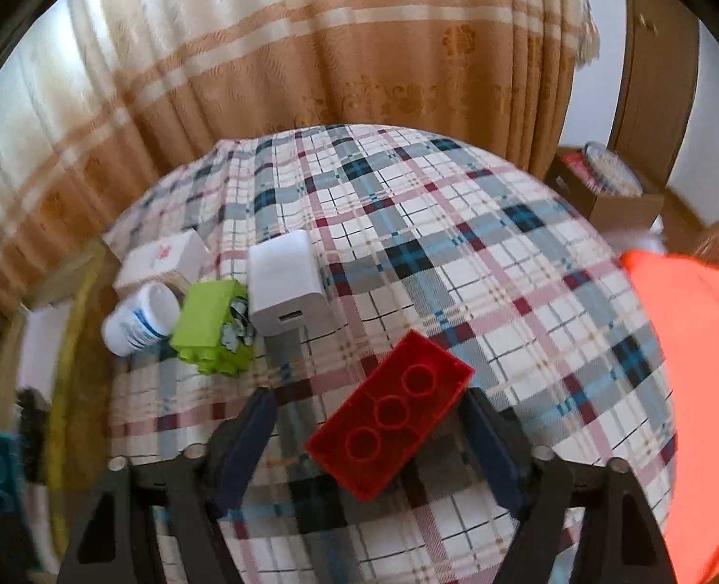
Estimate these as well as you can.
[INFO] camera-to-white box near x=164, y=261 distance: 17.4 centimeters
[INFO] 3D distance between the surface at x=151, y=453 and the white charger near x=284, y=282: 12.8 centimeters
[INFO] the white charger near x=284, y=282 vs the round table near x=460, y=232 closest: the white charger
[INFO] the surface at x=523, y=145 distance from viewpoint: 56.0 centimeters
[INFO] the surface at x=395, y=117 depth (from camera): 54.8 centimeters
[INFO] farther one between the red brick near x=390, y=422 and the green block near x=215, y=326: the green block
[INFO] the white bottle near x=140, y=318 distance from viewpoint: 13.8 centimeters
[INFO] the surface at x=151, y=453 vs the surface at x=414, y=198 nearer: the surface at x=151, y=453
